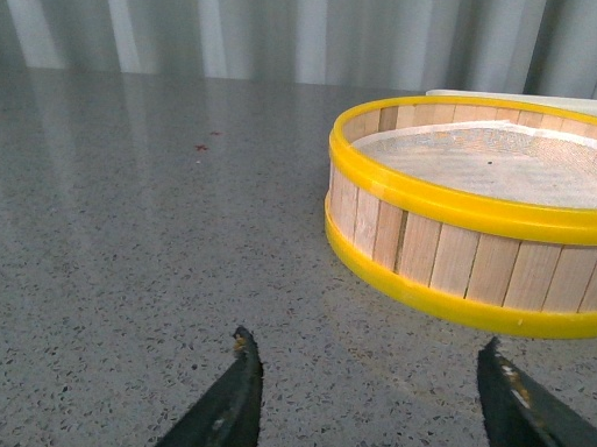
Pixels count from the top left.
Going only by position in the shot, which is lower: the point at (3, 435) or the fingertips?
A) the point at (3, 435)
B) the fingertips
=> A)
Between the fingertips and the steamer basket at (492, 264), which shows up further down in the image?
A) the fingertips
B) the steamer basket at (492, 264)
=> A)
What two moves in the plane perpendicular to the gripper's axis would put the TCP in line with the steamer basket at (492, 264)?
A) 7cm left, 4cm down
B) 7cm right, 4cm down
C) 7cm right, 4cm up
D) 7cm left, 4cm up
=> B)
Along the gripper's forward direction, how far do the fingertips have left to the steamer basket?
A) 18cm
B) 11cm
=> B)
